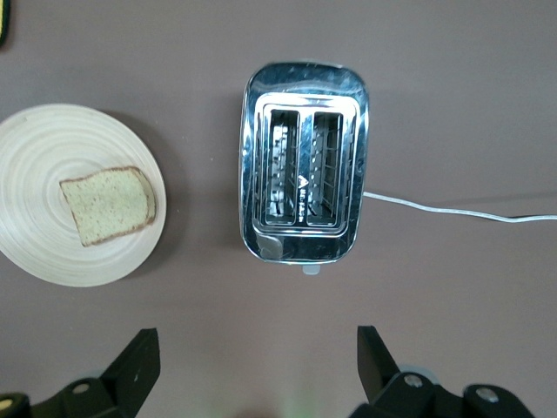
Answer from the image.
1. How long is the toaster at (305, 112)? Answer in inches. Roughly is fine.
10 in.
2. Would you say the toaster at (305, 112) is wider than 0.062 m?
Yes.
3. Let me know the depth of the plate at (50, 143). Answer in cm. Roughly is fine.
54 cm.
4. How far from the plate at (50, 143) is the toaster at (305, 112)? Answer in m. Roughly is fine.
0.43 m.
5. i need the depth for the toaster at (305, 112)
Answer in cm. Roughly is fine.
40 cm.
